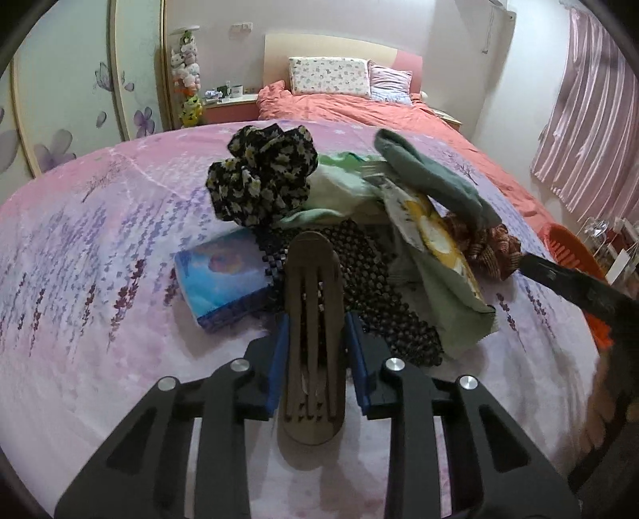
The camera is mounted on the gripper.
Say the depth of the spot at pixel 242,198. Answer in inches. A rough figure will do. Approximately 5 in.
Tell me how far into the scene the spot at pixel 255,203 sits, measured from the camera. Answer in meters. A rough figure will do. Approximately 0.13 m.
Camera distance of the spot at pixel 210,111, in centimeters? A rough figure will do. Approximately 148 cm.
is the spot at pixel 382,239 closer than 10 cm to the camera No.
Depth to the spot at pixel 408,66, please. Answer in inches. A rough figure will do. Approximately 64 in.
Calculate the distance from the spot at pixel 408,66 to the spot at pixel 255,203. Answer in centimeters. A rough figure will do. Approximately 248 cm.
